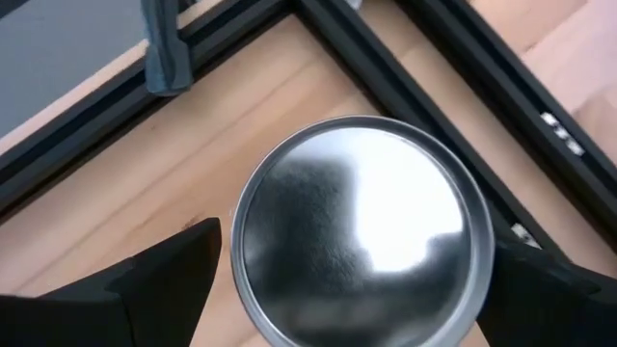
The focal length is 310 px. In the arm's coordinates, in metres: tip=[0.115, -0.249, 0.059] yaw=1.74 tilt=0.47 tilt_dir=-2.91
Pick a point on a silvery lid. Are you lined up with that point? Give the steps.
Silvery lid: pixel (362, 226)
Where the gripper would land: (337, 229)
Offset right in the image ≈ 0.005 m
Offset up in the image ≈ 0.002 m
Image right, in the arm's axes = (cos(yaw), sin(yaw)) = (cos(1.74), sin(1.74)) = (-0.168, 0.986)
Image up, in the arm's axes = (-sin(yaw), cos(yaw)) = (-0.986, -0.168)
Move = offset right * image right + offset up * image up = 0.005 * (-0.168, 0.986) + 0.002 * (-0.986, -0.168) = (-0.003, 0.005) m
Target = tip + move = (0.115, -0.249) + (-0.003, 0.005) = (0.112, -0.244) m
Distance to move = sqrt((-0.003)^2 + 0.005^2) = 0.006 m
Lined up (within 0.02 m)? 0.006 < 0.02, so yes
